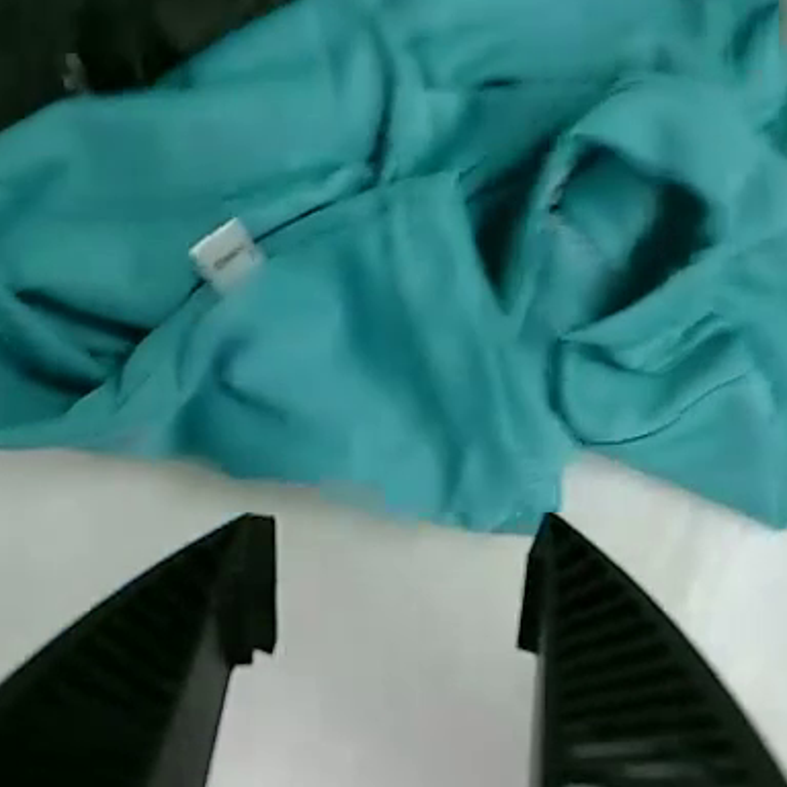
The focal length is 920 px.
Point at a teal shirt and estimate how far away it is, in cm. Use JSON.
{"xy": [505, 156], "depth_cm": 22.3}
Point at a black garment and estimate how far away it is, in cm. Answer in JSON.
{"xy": [17, 15], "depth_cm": 24.3}
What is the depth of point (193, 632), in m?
0.11
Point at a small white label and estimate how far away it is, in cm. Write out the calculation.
Location: (226, 255)
Opposite edges: (202, 272), (251, 239)
Apparent size = sqrt((251 - 202)**2 + (272 - 239)**2) = 59 px
Actual size ~ 1.5 cm
Depth = focal length * actual size / apparent size = 920 * 1.5 / 59 = 23.4 cm
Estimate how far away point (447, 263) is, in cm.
21.0
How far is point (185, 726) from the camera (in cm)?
9.8
